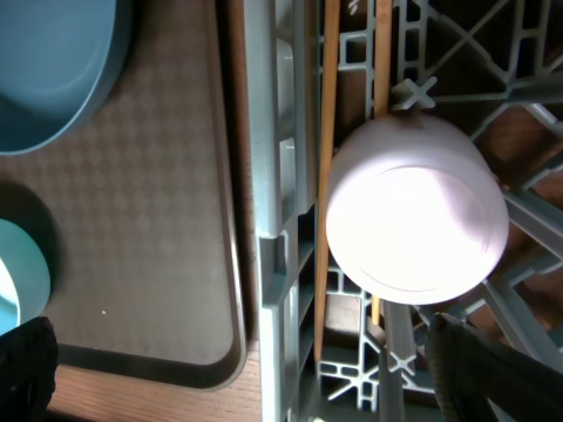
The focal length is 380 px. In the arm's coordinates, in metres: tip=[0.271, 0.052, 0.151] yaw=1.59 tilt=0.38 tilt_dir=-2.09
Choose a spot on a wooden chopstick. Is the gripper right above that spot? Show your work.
Wooden chopstick: at (331, 56)
Spot straight below the gripper: (294, 242)
Gap right in the image ≈ 0.007 m
Gap up in the image ≈ 0.088 m
Image right, in the arm's axes = (cos(yaw), sin(yaw)) = (cos(1.59), sin(1.59)) = (-0.019, 1.000)
Image up, in the arm's axes = (-sin(yaw), cos(yaw)) = (-1.000, -0.019)
Move = gap right * image right + gap up * image up = 0.007 * (-0.019, 1.000) + 0.088 * (-1.000, -0.019) = (-0.088, 0.005) m
New position = tip + move = (0.271, 0.052) + (-0.088, 0.005) = (0.183, 0.057) m
Length of the move = sqrt((-0.088)^2 + 0.005^2) = 0.088 m
Lined up (within 0.02 m)? 0.088 >= 0.02, so no
